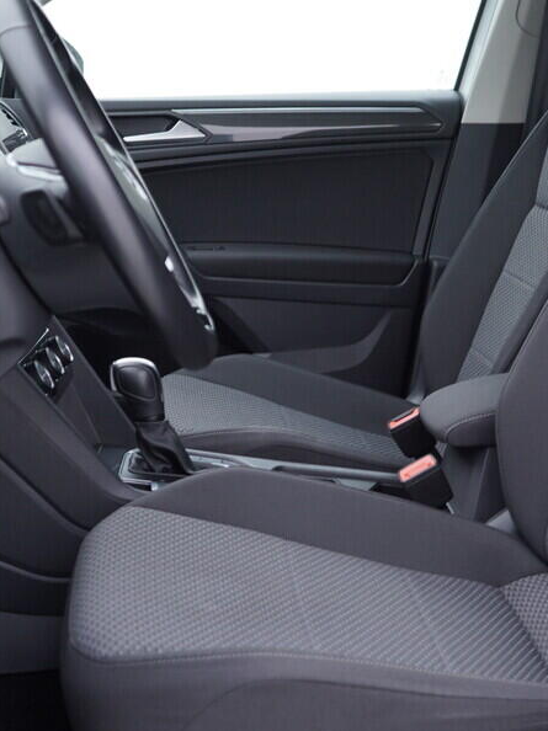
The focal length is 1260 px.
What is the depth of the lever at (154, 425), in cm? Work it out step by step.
Edge pixels: (127, 357), (170, 476)
Real size ~ 14.8 cm
Size in the image = sqrt((170 - 127)**2 + (476 - 357)**2) = 127 px
Distance from the camera = focal length * real size / size in the image = 1260 * 14.8 / 127 = 146.8 cm
